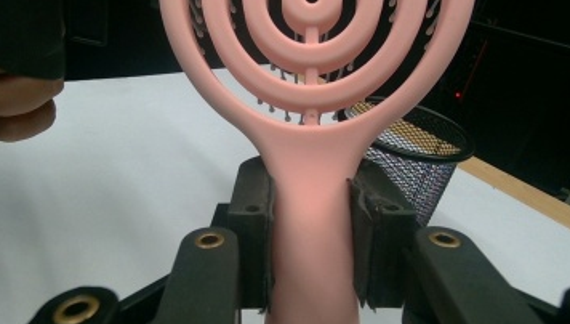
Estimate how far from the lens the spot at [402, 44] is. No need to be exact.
3 inches
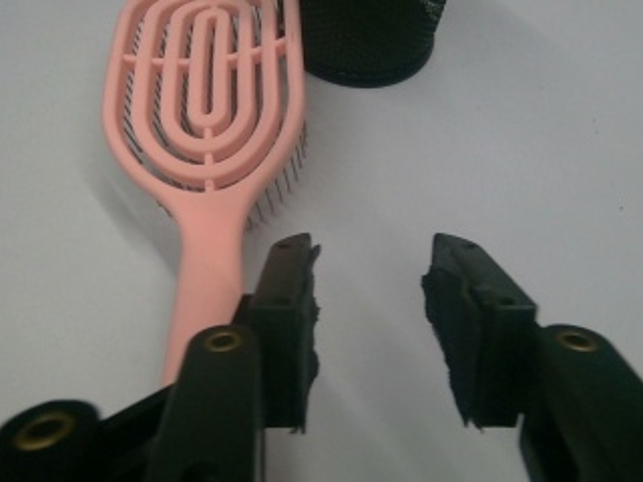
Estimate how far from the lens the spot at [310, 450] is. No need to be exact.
6 inches
